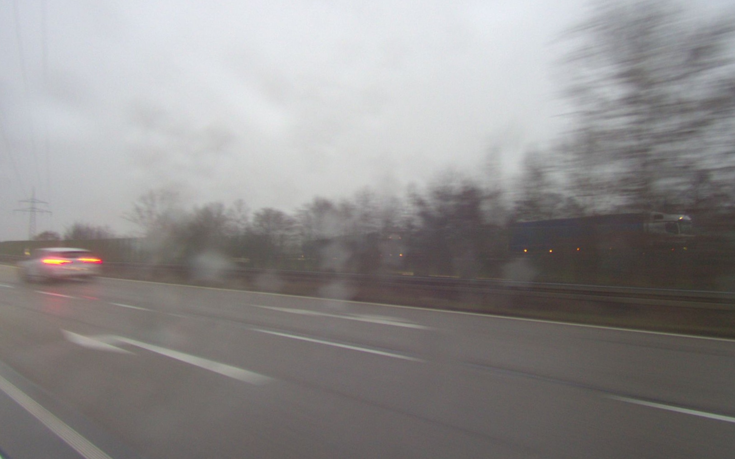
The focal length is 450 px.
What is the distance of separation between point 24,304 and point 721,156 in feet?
60.5

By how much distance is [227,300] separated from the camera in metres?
12.7

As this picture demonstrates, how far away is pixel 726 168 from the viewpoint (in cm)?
1210

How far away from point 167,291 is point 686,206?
16522 mm

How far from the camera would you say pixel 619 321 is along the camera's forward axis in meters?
8.13

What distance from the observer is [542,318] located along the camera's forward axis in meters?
9.07

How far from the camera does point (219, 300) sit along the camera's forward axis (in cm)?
1253

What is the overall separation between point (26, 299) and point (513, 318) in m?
13.6

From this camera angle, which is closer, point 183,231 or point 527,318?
point 527,318

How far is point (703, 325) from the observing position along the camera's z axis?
8.09m

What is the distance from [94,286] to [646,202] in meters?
19.1

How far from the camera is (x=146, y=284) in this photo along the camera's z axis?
59.9ft

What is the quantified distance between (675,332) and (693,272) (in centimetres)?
630

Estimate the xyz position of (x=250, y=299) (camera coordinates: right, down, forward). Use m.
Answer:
(-3.30, 1.94, 12.72)

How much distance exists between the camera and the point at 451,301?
11.3 meters

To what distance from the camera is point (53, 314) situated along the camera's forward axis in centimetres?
1017

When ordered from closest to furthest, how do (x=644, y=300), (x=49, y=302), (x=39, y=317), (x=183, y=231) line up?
(x=644, y=300) → (x=39, y=317) → (x=49, y=302) → (x=183, y=231)

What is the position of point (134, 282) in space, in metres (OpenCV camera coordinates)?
(-9.88, 2.21, 19.04)

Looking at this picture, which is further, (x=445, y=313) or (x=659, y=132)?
(x=659, y=132)

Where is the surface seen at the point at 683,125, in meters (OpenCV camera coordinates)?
(10.03, -3.21, 14.53)

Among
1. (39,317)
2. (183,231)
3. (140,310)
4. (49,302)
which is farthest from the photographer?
(183,231)

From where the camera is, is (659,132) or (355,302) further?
(659,132)

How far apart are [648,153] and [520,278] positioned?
6.52 m
